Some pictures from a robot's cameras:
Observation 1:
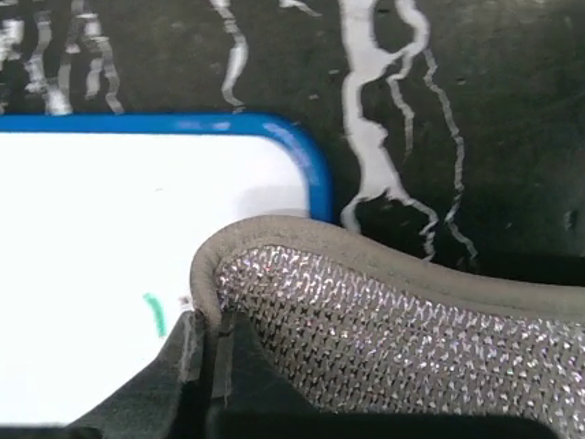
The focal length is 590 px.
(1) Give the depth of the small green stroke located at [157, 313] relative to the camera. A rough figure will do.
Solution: 19 cm
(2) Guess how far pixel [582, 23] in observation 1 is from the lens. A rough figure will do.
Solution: 12 cm
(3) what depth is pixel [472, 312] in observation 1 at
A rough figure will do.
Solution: 13 cm
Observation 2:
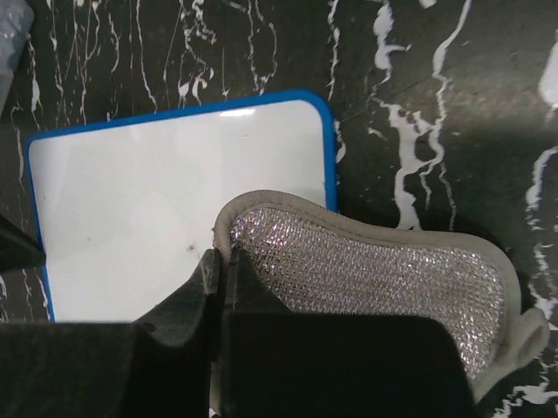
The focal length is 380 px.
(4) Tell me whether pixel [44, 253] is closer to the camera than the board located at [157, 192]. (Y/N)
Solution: N
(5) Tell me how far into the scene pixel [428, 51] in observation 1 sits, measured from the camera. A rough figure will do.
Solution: 14 cm
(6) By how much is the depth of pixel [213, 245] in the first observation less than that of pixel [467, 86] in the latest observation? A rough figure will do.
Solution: 3 cm
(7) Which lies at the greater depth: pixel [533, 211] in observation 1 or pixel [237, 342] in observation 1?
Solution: pixel [533, 211] in observation 1
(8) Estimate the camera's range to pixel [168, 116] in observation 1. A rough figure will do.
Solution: 17 cm
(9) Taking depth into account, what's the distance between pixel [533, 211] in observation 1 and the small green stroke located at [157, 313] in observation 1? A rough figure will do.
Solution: 12 cm
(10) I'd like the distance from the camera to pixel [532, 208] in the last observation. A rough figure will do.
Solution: 17 cm
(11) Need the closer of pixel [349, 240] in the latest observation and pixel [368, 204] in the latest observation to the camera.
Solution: pixel [349, 240] in the latest observation
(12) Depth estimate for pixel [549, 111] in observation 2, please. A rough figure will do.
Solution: 16 cm
